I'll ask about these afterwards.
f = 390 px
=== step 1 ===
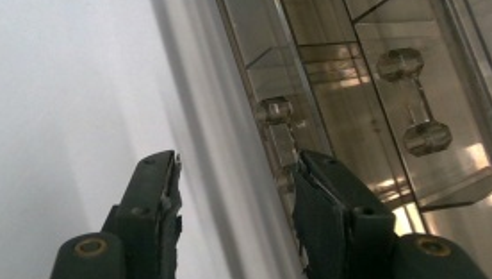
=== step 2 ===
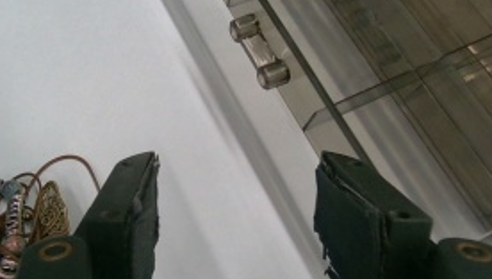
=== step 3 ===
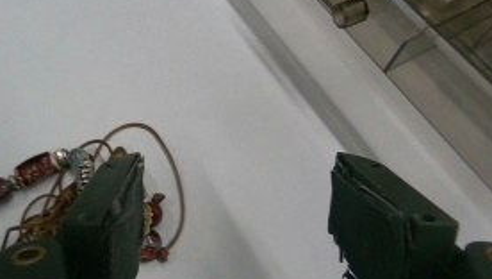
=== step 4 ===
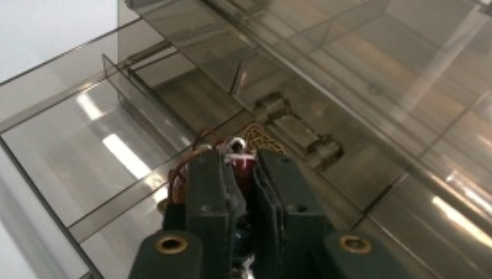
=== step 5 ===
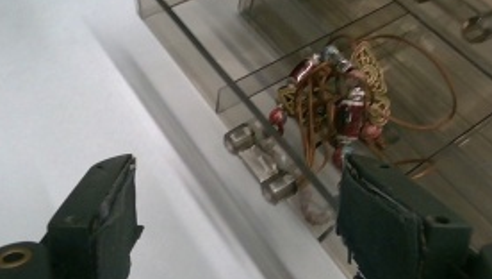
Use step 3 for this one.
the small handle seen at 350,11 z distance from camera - 6.1 inches
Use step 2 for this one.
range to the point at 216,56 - 8.4 inches
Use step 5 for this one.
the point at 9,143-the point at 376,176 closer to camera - the point at 376,176
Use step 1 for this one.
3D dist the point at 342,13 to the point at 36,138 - 5.1 inches
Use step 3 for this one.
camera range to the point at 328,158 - 6.9 inches
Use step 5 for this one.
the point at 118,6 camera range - 9.9 inches
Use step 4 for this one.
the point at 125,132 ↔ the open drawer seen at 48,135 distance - 1.8 inches
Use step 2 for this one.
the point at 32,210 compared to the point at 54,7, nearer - the point at 32,210
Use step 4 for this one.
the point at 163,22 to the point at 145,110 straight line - 2.1 inches
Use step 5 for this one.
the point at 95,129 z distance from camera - 7.7 inches
